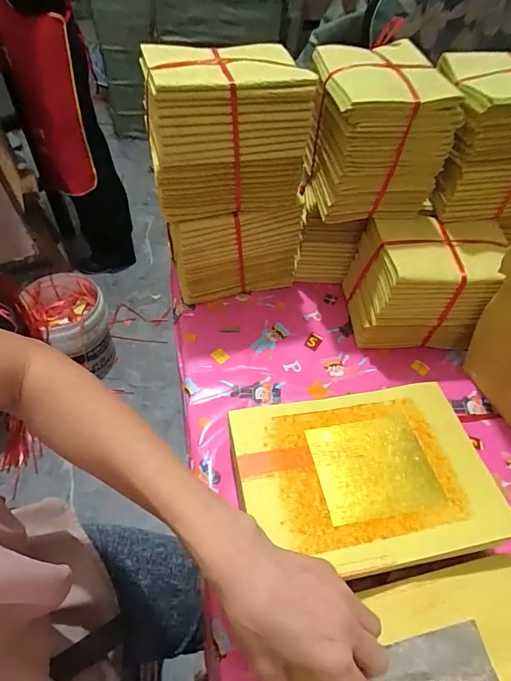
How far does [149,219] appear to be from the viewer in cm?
181.6

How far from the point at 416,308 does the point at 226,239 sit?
24.0 centimetres

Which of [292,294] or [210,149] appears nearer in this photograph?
[210,149]

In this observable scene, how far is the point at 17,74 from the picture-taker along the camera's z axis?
124.7cm

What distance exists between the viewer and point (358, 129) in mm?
385

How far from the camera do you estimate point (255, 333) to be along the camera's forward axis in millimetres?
538

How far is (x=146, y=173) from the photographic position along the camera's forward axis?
6.788ft

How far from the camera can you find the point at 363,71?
418 mm

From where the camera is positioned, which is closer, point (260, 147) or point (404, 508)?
point (404, 508)

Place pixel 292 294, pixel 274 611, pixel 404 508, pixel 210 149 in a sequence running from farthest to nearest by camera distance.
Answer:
1. pixel 292 294
2. pixel 210 149
3. pixel 404 508
4. pixel 274 611

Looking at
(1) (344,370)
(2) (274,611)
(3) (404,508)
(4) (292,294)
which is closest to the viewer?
(2) (274,611)

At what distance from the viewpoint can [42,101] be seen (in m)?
1.283

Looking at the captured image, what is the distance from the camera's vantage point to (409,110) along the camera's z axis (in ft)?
1.231

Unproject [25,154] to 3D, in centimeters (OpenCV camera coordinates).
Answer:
(-119.2, -96.6, 208.2)

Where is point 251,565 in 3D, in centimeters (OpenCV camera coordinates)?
(-0.3, 14.4, 25.7)

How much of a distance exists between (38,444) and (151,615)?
2.952ft

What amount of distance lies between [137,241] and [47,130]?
0.522m

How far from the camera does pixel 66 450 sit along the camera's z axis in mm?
308

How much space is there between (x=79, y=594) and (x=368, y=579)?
0.281m

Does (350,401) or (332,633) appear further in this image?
(350,401)

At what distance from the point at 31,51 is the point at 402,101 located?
4.207 feet

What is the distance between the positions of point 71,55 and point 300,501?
4.945 feet

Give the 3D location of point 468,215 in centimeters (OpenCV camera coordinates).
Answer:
(25.8, -15.2, 48.7)
